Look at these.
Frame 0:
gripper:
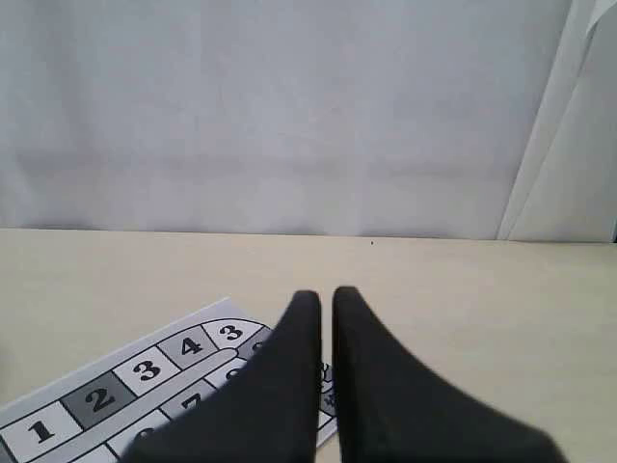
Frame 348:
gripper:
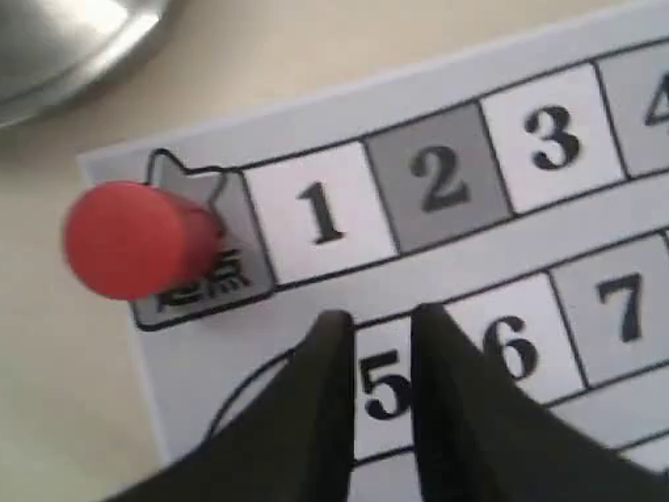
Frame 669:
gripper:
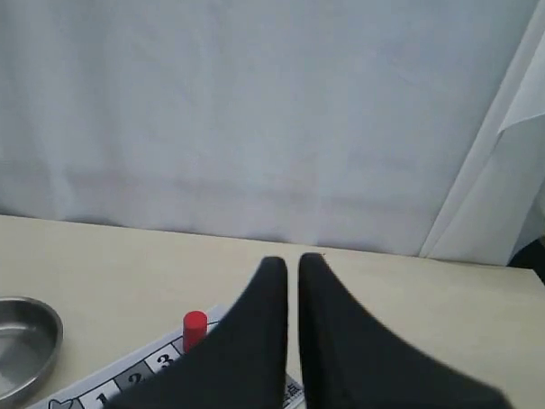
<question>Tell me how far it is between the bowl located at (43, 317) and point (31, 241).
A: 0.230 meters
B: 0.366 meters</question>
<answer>A: 0.230 meters</answer>
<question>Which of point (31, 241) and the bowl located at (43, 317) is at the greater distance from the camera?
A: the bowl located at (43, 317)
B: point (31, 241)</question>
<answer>B: point (31, 241)</answer>
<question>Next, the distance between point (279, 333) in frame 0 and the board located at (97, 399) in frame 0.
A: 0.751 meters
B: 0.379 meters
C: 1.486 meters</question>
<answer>B: 0.379 meters</answer>
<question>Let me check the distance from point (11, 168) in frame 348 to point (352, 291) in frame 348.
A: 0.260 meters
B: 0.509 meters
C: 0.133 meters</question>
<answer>C: 0.133 meters</answer>
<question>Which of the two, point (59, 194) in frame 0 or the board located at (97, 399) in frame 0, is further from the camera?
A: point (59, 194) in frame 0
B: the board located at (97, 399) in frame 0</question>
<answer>A: point (59, 194) in frame 0</answer>
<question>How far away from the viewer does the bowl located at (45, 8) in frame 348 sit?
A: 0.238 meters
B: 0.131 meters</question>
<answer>A: 0.238 meters</answer>
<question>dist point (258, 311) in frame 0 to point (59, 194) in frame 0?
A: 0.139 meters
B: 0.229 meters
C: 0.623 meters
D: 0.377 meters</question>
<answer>D: 0.377 meters</answer>
